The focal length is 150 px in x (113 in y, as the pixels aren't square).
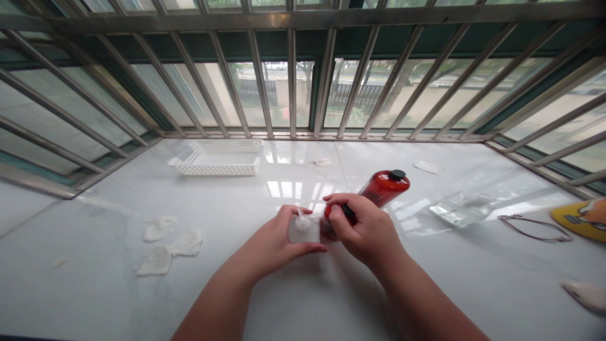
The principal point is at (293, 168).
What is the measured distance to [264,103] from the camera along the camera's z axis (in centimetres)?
50.9

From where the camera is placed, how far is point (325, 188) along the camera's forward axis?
954mm

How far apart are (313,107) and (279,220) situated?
0.567 meters

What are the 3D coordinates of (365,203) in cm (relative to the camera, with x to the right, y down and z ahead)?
(10.6, 6.9, 21.5)

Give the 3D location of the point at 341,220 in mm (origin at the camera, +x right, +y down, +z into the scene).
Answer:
(71, 100, 214)

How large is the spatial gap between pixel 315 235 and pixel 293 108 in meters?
0.511

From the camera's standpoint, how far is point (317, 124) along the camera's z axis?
22.58 inches

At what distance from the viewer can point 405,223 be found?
1.322m

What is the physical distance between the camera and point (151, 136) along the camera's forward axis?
659 millimetres

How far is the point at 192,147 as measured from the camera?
1.700 ft

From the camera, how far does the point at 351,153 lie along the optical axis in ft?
2.181

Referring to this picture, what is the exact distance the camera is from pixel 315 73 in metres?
0.482

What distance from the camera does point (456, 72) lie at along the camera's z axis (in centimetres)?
659.2

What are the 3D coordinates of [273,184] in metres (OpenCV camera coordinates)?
(-0.184, 0.205, 1.381)
